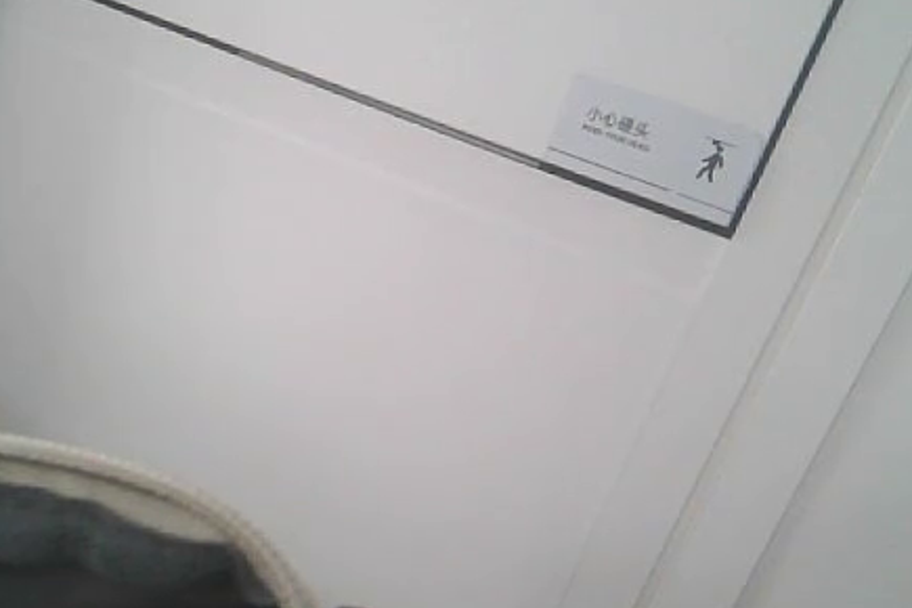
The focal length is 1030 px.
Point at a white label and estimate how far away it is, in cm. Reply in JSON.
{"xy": [642, 145], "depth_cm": 72.6}
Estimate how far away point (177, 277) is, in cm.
87.6
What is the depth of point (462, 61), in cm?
75.3
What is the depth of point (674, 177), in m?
0.72
